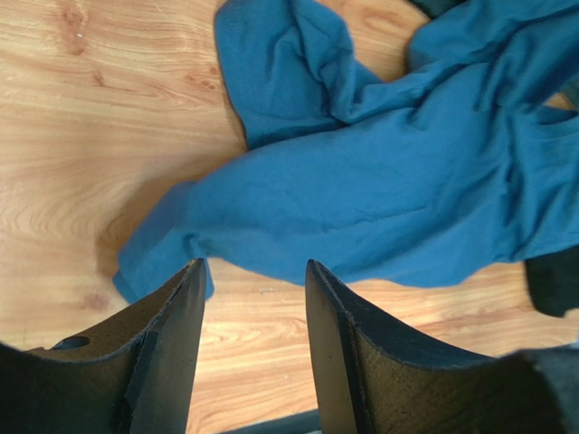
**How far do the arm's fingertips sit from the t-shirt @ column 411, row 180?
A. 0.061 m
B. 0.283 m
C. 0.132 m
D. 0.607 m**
B

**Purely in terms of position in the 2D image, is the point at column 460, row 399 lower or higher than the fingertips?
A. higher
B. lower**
B

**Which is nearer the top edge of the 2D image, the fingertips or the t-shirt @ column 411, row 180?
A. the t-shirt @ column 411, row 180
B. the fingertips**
A

